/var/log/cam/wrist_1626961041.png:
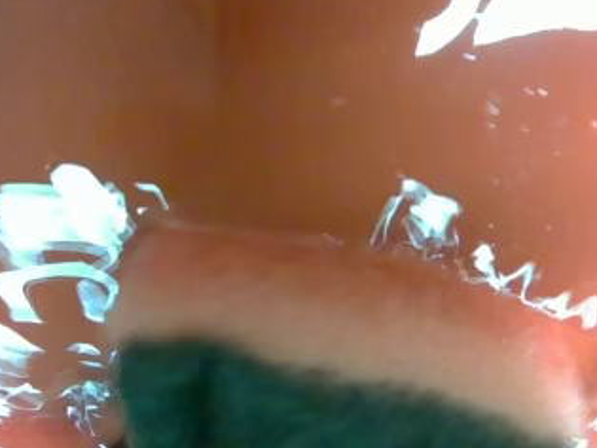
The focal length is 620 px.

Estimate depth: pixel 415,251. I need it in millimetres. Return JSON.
{"value_mm": 79}
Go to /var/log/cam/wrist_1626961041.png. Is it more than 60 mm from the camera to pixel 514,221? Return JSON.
{"value": true}
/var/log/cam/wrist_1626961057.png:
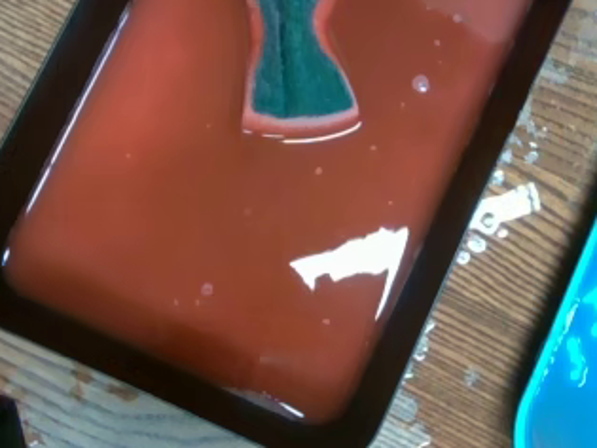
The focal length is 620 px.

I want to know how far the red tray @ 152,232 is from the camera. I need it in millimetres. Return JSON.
{"value_mm": 283}
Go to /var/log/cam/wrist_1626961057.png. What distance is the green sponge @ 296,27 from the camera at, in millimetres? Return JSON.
{"value_mm": 264}
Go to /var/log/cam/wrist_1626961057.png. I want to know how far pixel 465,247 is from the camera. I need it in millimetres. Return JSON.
{"value_mm": 297}
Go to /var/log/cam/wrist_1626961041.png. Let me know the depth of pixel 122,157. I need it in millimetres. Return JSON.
{"value_mm": 71}
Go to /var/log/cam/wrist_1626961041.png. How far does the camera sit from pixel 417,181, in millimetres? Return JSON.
{"value_mm": 74}
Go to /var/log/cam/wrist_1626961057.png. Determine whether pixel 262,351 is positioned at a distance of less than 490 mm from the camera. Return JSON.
{"value": true}
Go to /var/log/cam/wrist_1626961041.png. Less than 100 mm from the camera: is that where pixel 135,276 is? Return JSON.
{"value": true}
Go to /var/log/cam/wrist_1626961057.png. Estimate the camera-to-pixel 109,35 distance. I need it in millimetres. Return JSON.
{"value_mm": 280}
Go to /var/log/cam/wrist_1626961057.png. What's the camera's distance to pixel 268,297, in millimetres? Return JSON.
{"value_mm": 286}
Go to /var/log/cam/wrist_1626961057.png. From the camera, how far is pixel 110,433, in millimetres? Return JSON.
{"value_mm": 284}
